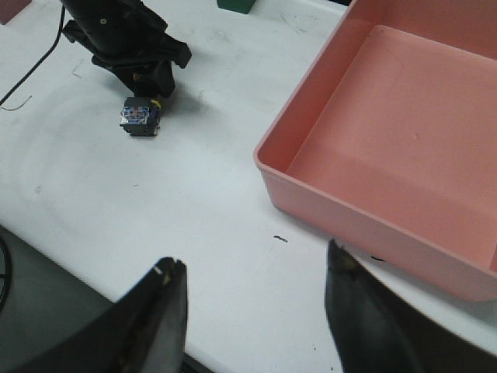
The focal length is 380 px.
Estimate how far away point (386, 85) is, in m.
0.470
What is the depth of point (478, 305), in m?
0.351
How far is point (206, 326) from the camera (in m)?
0.364
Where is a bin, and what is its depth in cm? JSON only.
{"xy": [311, 195], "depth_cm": 32.1}
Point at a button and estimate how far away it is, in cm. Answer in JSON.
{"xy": [140, 114], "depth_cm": 45.4}
